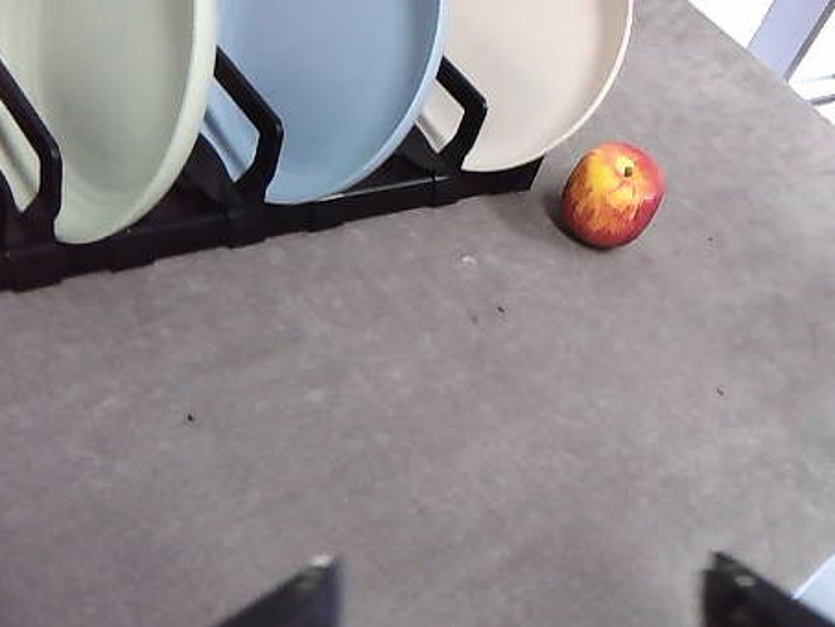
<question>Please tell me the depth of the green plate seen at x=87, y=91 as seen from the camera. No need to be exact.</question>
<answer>17 in or so.</answer>
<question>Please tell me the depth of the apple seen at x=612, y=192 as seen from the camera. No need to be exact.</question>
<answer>23 in or so.</answer>
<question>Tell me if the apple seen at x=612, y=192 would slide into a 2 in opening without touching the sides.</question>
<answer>nope</answer>
